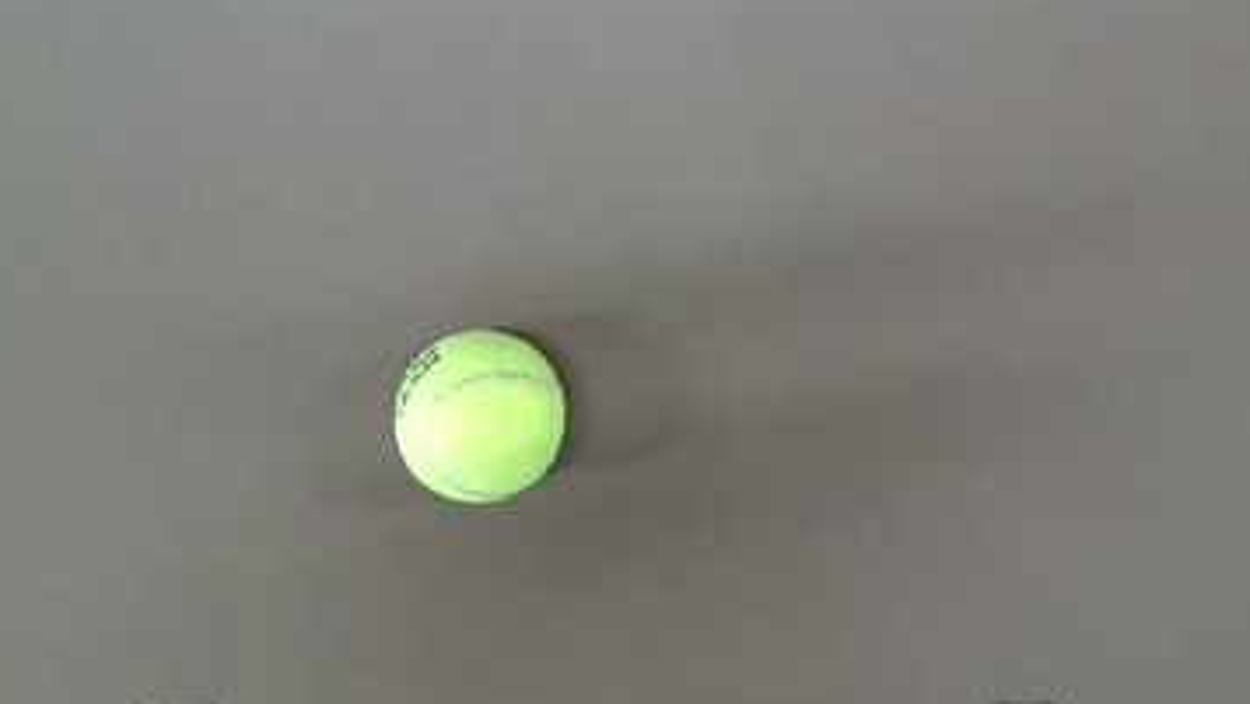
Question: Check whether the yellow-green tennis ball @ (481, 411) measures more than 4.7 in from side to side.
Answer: No

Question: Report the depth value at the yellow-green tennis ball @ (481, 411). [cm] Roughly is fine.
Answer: 50 cm

